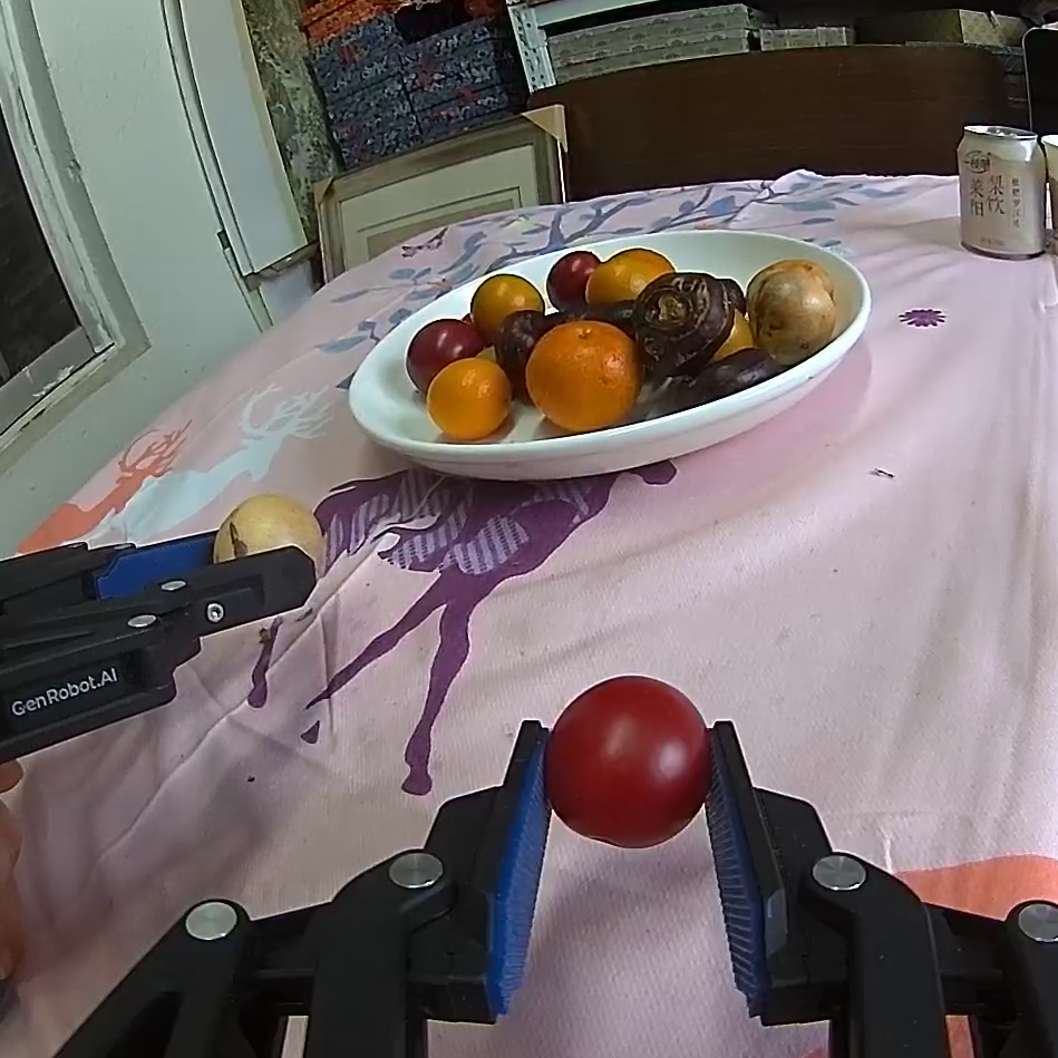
**Question:** Tap the drink can near x=1000, y=158 on its side nearest the round red fruit near x=628, y=753. Does it scoot left or right as the camera sees it?
**Answer:** Right

**Question:** To stop the drink can near x=1000, y=158 from being pushed sideways into the round red fruit near x=628, y=753, which side of the drink can near x=1000, y=158 should a stopper go on, left or right, as the camera sees it?
**Answer:** Left

**Question:** A scanner reads this picture one horizontal line at a time, beginning with the bottom line. Which of the drink can near x=1000, y=158 or the round red fruit near x=628, y=753 does it reach first?
**Answer:** The round red fruit

